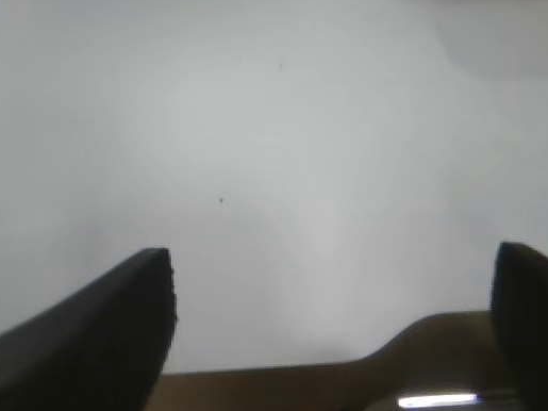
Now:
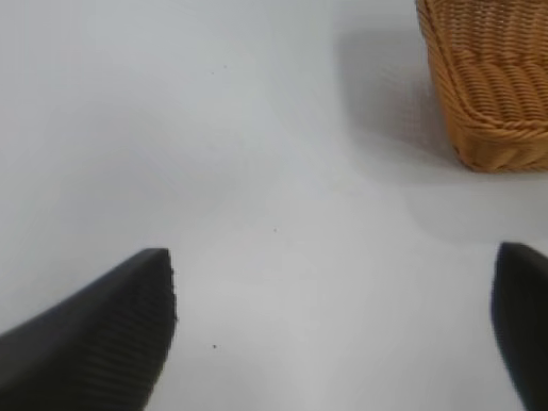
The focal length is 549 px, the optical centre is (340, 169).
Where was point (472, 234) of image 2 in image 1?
[472, 149]
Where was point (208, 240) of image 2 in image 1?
[180, 154]
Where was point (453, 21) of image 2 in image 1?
out of view
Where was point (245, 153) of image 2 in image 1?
[220, 51]
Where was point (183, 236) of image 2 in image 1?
[153, 150]
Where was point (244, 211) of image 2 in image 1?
[220, 120]
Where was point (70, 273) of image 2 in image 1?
[28, 191]
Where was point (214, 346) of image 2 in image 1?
[191, 273]
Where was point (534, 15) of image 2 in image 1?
out of view
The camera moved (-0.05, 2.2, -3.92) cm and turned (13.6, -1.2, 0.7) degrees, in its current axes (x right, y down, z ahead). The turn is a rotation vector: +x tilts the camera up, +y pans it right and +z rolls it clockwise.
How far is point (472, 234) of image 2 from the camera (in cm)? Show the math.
Match in image 1: (472, 149)
Lens distortion: small
Corrected for the turn = (472, 149) rotated by (-13.6, 1.2, -0.7) degrees = (488, 279)
Parallax in y = 279 - 234 = 45 px
Pixels from centre = 279 - 169 = 110 px
Depth = (focal length * move down - pixels from centre * move ahead) / parallax = (549 * 2.2 - 110 * (-3.92)) / 45 = (1207.8 - (-431.2)) / 45 = 1639 / 45 = 36.4 cm
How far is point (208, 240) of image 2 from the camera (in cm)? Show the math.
Match in image 1: (180, 154)
Lens distortion: small
Corrected for the turn = (180, 154) rotated by (-13.6, 1.2, -0.7) degrees = (190, 288)
Parallax in y = 288 - 240 = 48 px
Pixels from centre = 288 - 169 = 119 px
Depth = (focal length * move down - pixels from centre * move ahead) / parallax = (549 * 2.2 - 119 * (-3.92)) / 48 = (1207.8 - (-466.48)) / 48 = 1674.28 / 48 = 34.9 cm
